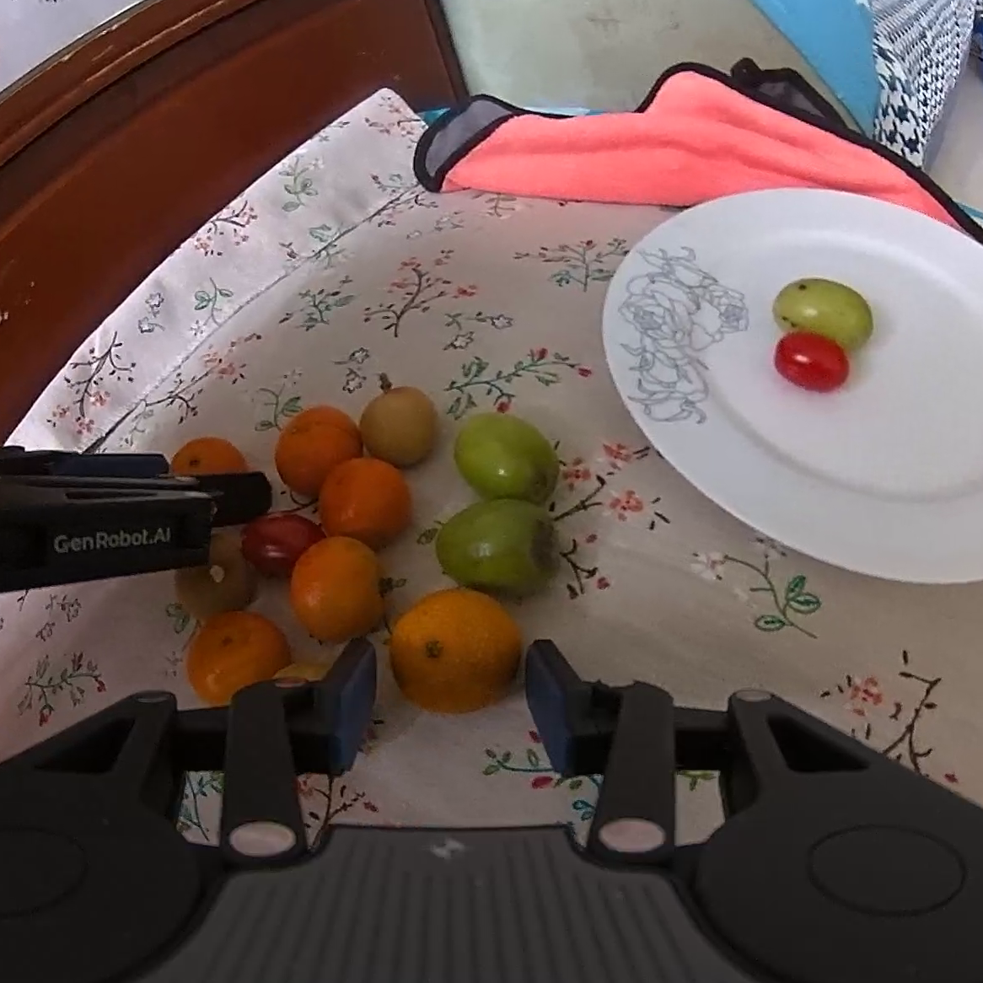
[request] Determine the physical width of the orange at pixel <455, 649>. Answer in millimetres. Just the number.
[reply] 34
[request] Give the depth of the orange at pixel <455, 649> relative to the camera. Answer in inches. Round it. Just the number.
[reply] 6
